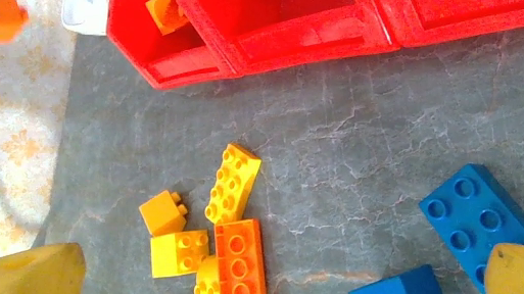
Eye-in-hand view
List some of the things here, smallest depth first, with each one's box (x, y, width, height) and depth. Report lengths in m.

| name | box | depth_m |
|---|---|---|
| yellow toy block | [205, 144, 55, 81] | 0.300 |
| yellow toy block | [151, 230, 58, 48] | 0.307 |
| yellow toy block | [139, 191, 49, 46] | 0.344 |

